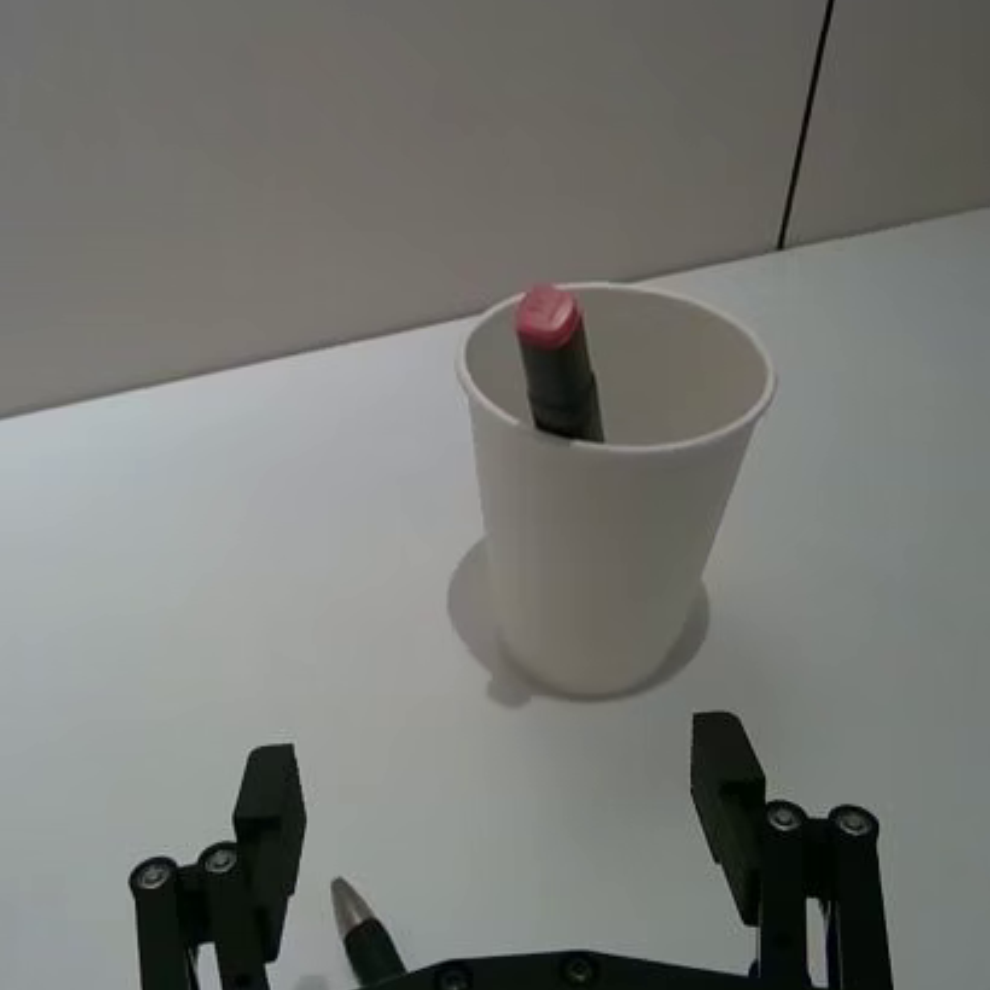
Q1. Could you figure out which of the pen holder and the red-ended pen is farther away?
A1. the pen holder

